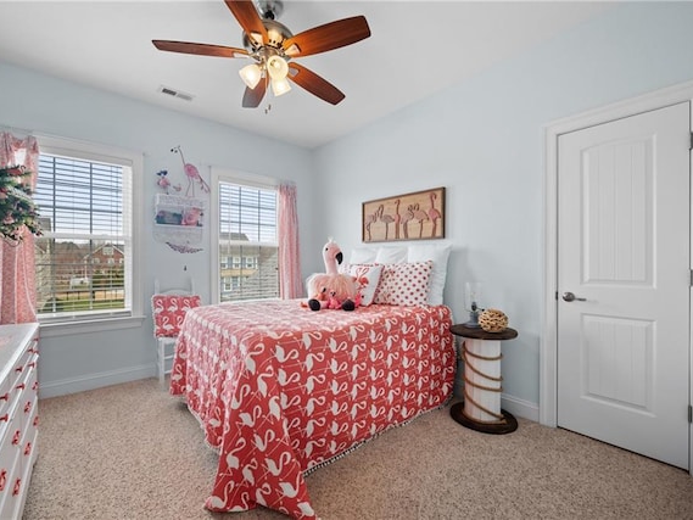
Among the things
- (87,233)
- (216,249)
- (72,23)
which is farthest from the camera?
(216,249)

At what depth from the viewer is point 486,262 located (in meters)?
2.63

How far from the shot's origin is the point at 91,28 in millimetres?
2049

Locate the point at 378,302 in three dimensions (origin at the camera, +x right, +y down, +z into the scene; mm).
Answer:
(273, 376, 2793)

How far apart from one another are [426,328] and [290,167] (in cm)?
284

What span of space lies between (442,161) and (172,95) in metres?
2.60

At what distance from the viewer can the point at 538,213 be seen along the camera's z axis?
234 cm

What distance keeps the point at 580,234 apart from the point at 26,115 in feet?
14.2

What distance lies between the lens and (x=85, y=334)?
2742 millimetres

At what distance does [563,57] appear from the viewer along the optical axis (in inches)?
88.2

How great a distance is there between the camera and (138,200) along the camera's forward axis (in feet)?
9.86

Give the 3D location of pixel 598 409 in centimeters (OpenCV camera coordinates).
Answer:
(161, 96, 208)

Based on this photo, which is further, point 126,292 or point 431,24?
point 126,292

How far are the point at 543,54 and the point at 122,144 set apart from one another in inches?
143

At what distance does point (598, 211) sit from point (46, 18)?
3771 mm

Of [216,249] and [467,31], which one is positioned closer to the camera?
[467,31]

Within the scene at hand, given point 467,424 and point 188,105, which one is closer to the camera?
point 467,424

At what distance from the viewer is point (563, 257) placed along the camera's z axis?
7.33 feet

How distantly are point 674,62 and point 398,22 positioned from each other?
159 cm

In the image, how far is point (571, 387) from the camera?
2.19 meters

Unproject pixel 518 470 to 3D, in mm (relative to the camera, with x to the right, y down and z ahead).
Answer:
(933, 1151, 1756)

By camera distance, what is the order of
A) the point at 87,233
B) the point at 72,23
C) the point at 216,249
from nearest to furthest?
the point at 72,23
the point at 87,233
the point at 216,249

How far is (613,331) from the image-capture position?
6.69ft
